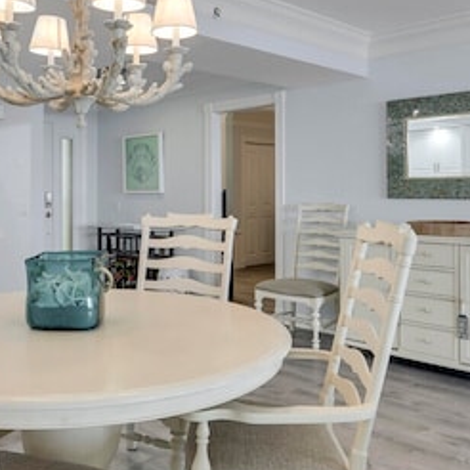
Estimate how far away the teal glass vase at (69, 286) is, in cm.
177.1
